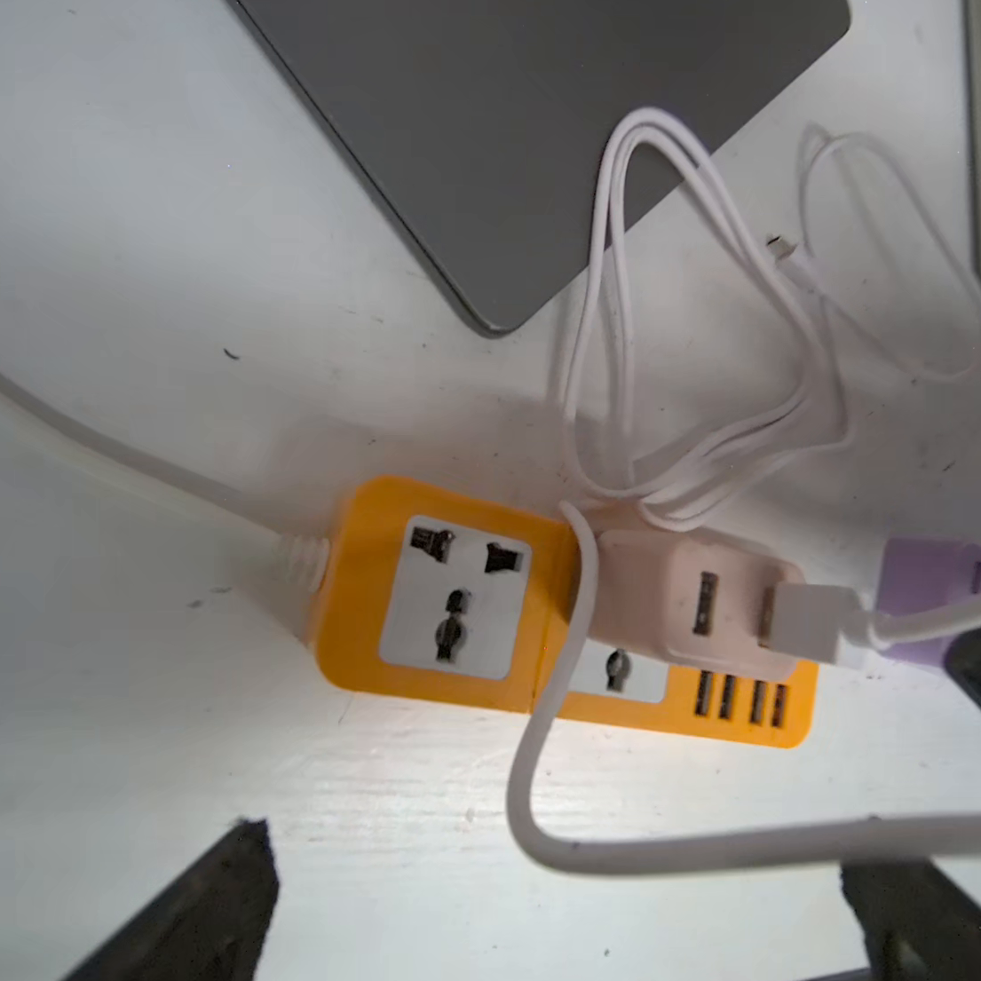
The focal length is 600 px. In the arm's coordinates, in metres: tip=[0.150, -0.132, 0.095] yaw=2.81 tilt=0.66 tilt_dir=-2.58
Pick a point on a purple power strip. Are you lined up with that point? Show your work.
Purple power strip: pixel (937, 573)
Where the gripper would land if lowered straight down: (420, 703)
Offset right in the picture: about 0.200 m
Offset up in the picture: about 0.030 m
Picture right, in the arm's axes = (cos(yaw), sin(yaw)) = (cos(2.81), sin(2.81)) = (-0.946, 0.326)
Picture up, in the arm's axes = (-sin(yaw), cos(yaw)) = (-0.326, -0.946)
Move = offset right * picture right + offset up * picture up = 0.200 * (-0.946, 0.326) + 0.030 * (-0.326, -0.946) = (-0.199, 0.037) m
Target = tip + move = (0.150, -0.132) + (-0.199, 0.037) = (-0.049, -0.095) m
Length of the move = sqrt((-0.199)^2 + 0.037^2) = 0.202 m
Lined up (within 0.02 m)? 0.202 >= 0.02, so no
